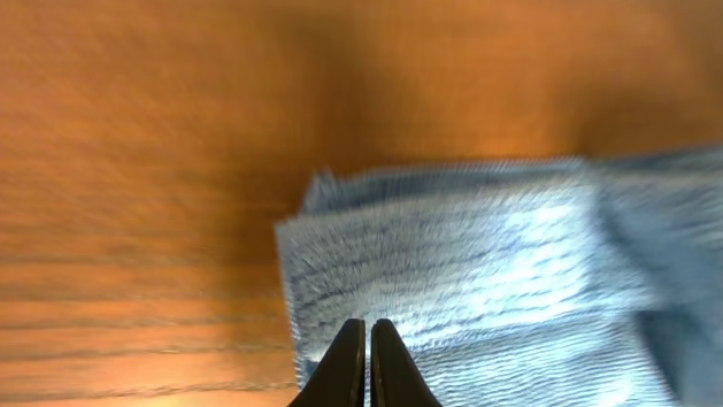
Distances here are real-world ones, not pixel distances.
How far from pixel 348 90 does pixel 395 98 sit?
0.074 feet

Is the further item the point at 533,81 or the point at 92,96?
the point at 533,81

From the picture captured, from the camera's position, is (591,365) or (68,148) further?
(591,365)

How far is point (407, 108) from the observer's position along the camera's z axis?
0.175 m

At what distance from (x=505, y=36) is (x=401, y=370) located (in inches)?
7.36

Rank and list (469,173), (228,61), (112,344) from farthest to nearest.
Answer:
(469,173), (228,61), (112,344)

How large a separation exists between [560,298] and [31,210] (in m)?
0.228

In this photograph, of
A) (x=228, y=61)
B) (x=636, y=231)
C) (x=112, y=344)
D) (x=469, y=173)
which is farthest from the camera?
(x=636, y=231)

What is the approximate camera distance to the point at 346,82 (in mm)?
169

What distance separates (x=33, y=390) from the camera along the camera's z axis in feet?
0.415

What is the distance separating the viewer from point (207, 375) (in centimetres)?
14.0

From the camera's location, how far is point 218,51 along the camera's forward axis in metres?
0.156

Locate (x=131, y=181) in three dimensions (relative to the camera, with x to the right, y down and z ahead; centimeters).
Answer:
(-8.7, -0.8, 14.2)

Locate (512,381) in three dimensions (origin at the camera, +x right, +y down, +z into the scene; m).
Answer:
(0.072, 0.084, 0.175)

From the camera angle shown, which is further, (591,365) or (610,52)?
(610,52)

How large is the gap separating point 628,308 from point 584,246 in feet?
0.142

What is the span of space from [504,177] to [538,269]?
4.9 centimetres

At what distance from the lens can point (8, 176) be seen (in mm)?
133

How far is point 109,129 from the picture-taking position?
5.61 inches

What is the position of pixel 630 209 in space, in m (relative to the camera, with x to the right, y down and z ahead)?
(0.148, 0.004, 0.202)

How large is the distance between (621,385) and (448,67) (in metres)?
0.186

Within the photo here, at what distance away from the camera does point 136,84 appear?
14.7 cm

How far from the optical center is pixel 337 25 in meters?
0.171
